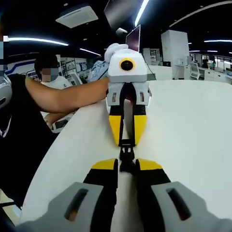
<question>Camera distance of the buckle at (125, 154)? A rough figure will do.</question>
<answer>14 centimeters</answer>
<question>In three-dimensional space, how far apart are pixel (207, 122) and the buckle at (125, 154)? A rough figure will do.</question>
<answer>19 centimeters</answer>
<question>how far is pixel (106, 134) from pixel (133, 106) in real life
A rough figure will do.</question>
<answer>7 centimeters</answer>
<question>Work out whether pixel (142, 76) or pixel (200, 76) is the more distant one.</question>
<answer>pixel (200, 76)</answer>
